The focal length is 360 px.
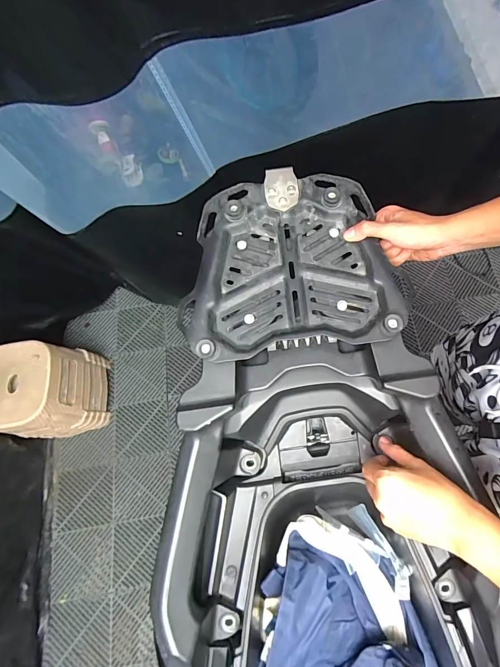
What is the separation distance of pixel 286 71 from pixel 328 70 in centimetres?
9.3

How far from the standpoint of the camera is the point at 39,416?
1.198 m

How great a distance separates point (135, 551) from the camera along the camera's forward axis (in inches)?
52.44

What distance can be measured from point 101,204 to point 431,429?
2.720 feet

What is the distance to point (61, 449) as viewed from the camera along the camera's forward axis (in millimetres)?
1480

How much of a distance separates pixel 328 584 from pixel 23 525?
1.207m

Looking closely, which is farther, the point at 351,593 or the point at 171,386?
the point at 171,386

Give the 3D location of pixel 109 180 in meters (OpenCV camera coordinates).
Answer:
(-0.284, -0.334, 0.819)

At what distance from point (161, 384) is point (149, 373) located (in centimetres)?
7.2

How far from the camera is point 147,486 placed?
1399 mm

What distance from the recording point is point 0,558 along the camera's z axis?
1246 mm

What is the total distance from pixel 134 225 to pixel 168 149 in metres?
0.877

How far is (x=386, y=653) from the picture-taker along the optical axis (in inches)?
18.95

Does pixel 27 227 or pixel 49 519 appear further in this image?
pixel 49 519

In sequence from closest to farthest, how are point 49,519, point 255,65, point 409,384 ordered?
point 409,384
point 255,65
point 49,519

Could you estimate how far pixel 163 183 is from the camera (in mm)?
1671

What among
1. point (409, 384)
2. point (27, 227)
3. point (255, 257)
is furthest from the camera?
point (27, 227)

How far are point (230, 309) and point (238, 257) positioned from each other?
74 mm

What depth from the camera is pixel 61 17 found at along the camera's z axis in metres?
0.551

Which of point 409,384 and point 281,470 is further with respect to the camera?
point 281,470

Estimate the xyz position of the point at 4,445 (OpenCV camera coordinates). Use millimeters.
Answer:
(-724, 337, 1276)

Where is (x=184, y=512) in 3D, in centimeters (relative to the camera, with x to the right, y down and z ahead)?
(-6.8, 21.0, 45.5)

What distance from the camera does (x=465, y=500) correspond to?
342mm
